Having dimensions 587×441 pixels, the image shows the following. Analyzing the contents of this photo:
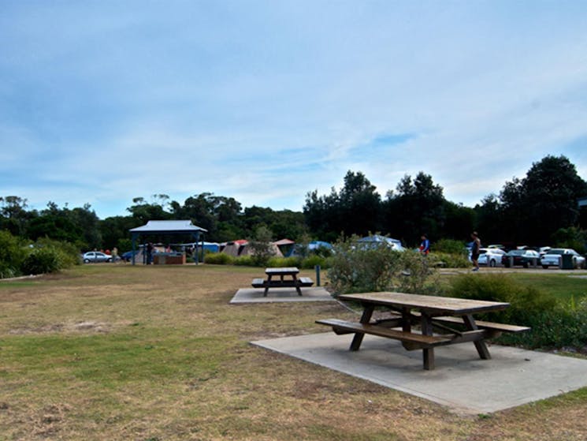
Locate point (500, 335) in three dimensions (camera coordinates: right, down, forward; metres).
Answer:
(2.58, 1.43, 6.36)

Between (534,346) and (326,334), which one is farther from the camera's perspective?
(326,334)

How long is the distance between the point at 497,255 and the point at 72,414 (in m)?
33.3

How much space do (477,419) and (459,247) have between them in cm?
3159

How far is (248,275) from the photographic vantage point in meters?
22.6

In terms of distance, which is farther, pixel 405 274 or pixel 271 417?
pixel 405 274

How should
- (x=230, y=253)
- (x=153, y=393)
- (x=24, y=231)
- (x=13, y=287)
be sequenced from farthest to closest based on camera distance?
(x=24, y=231), (x=230, y=253), (x=13, y=287), (x=153, y=393)

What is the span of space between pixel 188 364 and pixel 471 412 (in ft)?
10.4

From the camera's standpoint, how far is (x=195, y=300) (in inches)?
489

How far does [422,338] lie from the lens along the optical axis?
5.41 meters

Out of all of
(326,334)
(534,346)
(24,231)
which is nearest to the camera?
(534,346)

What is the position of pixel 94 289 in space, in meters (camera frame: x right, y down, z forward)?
(-6.19, 2.15, 15.90)

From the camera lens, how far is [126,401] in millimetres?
4430

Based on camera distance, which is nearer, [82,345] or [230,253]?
[82,345]

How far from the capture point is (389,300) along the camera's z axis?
605 cm

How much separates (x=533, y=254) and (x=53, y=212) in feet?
209

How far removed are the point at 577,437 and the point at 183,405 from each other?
9.75 ft

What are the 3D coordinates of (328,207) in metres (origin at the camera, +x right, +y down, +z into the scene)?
(3.74, -1.36, 55.22)

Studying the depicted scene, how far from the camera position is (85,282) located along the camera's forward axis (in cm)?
1930

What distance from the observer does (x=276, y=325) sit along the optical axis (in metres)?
8.64

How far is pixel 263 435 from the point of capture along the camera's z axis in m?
3.59

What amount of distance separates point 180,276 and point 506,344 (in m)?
17.3

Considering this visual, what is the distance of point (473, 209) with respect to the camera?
67062 mm
